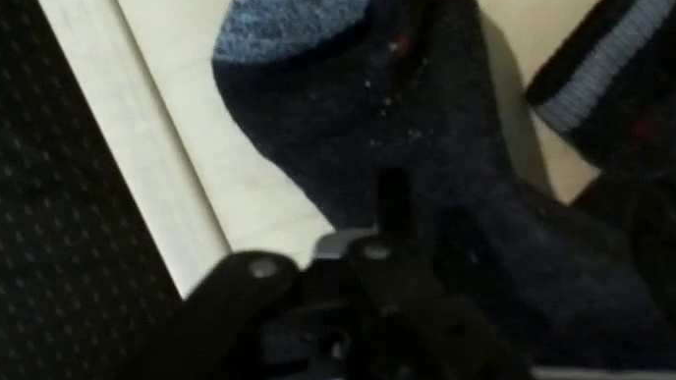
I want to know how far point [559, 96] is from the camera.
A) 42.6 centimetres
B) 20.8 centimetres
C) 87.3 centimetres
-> B)
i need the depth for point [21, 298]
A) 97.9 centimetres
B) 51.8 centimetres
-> A)
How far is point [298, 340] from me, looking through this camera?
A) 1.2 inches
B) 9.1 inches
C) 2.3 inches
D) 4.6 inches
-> D)
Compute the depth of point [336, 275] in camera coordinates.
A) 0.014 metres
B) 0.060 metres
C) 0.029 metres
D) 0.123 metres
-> D)
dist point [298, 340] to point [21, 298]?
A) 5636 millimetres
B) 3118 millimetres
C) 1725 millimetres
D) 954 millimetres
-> D)
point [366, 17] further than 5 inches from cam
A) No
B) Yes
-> B)
